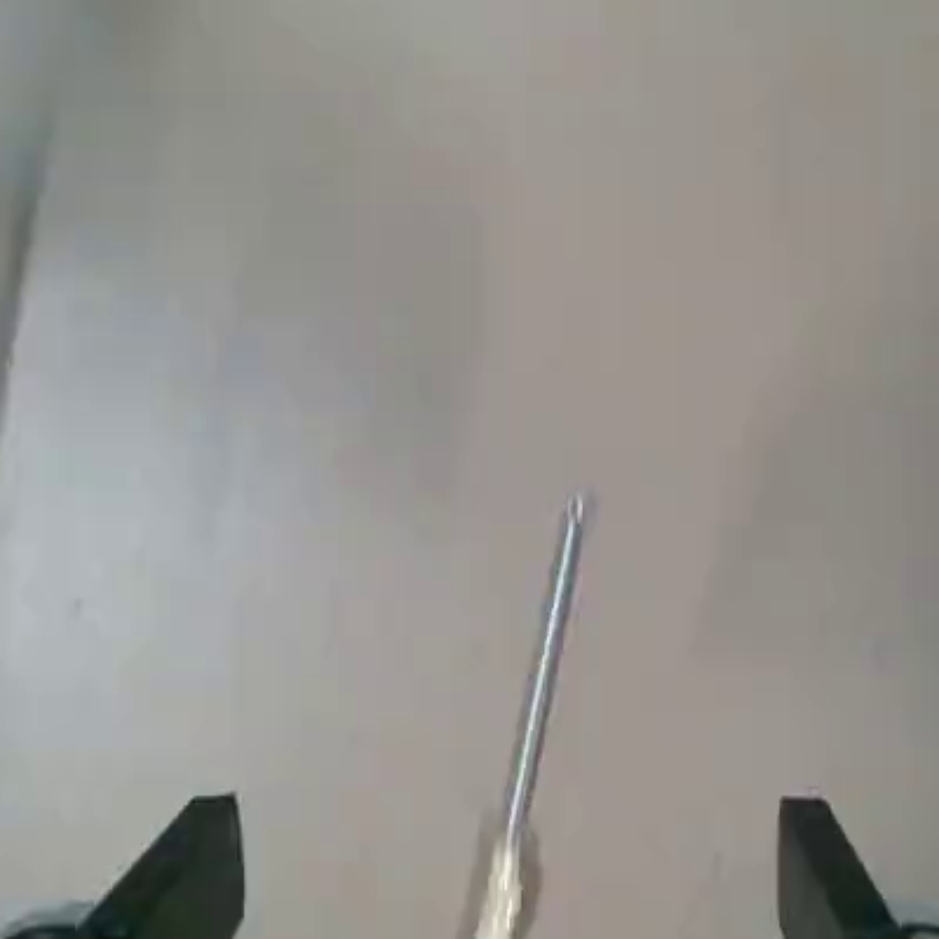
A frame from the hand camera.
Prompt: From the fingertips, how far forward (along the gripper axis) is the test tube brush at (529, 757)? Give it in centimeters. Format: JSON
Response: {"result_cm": 11.2}

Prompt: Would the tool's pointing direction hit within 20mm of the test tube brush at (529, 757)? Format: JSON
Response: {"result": false}

